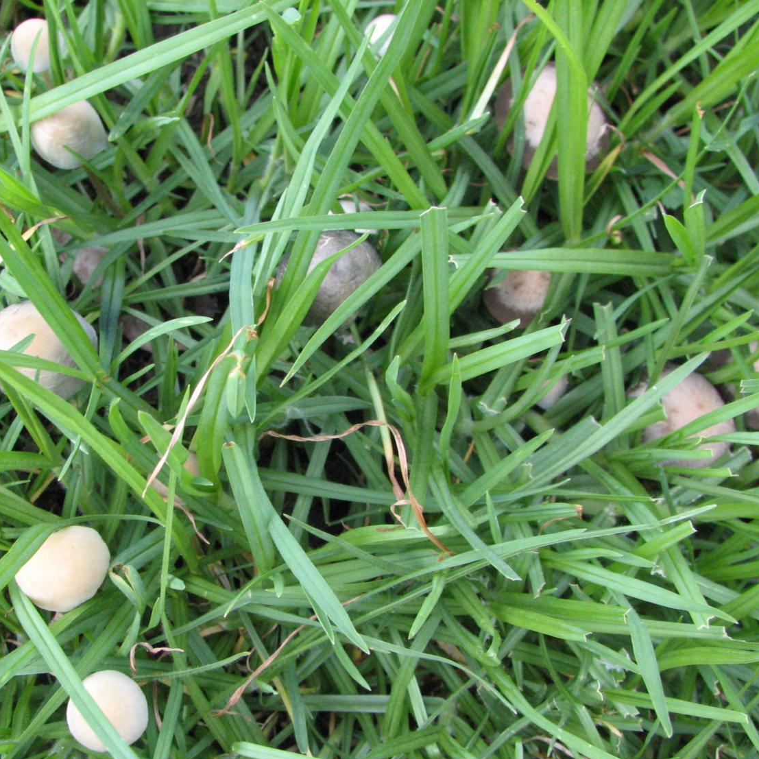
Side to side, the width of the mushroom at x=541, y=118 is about 27 mm.
